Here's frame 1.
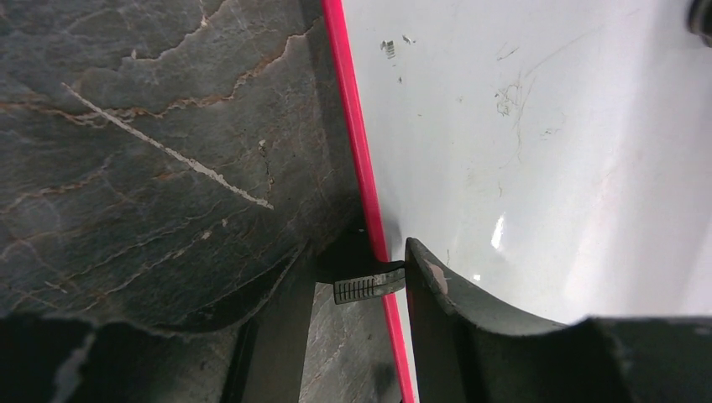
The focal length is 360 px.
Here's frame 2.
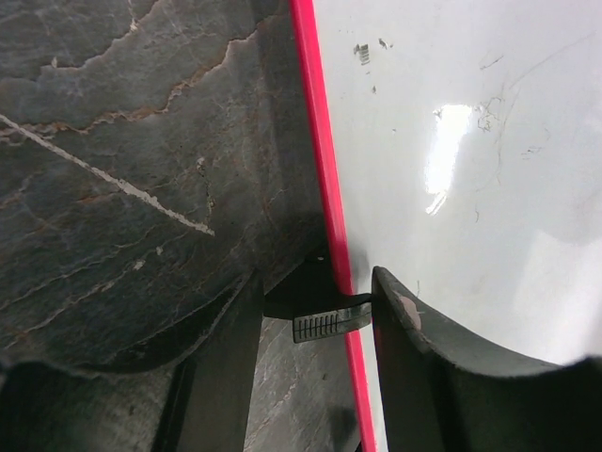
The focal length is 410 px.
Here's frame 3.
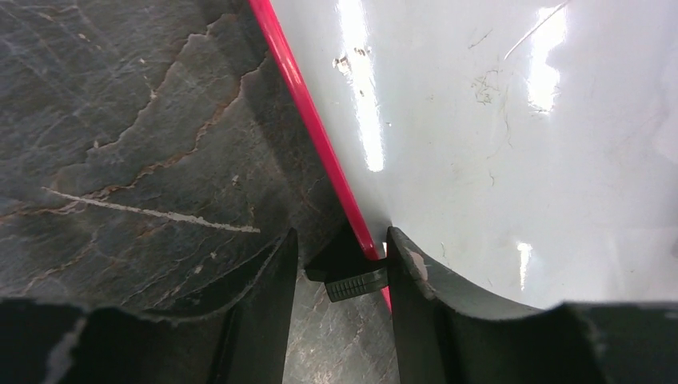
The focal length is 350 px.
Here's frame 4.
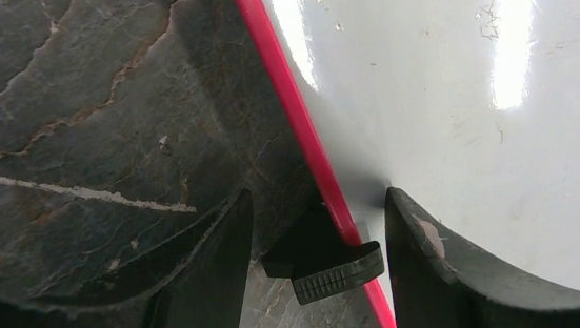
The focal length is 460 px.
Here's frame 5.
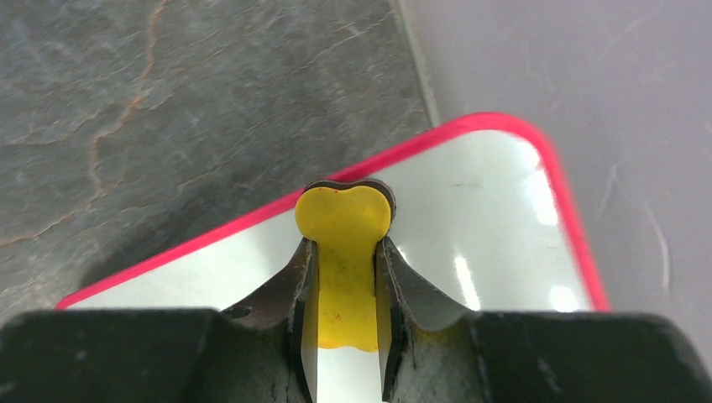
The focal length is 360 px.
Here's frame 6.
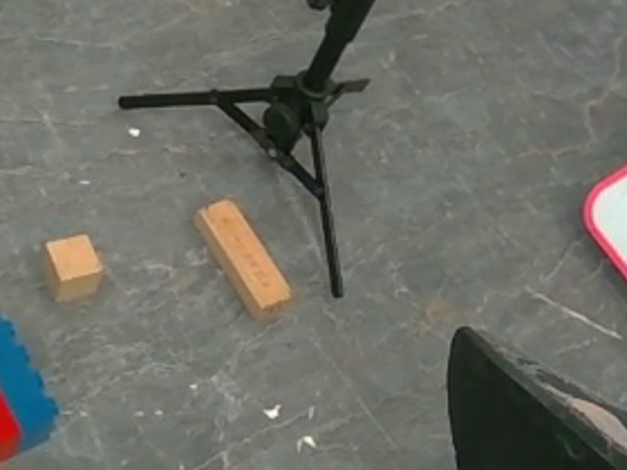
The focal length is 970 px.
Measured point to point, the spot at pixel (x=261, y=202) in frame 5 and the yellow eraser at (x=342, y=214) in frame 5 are 18.0 cm apart.
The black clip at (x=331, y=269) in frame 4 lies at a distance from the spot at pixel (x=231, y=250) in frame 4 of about 4.6 cm.
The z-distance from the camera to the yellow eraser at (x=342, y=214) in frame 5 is 13.4 cm.
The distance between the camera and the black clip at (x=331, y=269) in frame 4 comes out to 14.8 cm.
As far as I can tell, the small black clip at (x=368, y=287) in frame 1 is 14.2 cm from the camera.
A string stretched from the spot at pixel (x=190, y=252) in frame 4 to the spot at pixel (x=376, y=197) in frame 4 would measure 7.1 cm.
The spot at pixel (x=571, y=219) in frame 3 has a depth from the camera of 16.1 cm.
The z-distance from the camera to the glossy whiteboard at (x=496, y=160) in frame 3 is 14.0 cm.
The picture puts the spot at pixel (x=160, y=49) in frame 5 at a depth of 25.7 cm.
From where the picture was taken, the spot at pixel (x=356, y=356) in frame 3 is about 19.6 cm away.
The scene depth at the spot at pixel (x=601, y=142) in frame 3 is 14.8 cm.
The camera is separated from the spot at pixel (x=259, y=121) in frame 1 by 11.9 cm.
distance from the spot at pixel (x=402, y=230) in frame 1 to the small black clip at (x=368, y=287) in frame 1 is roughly 2.7 cm
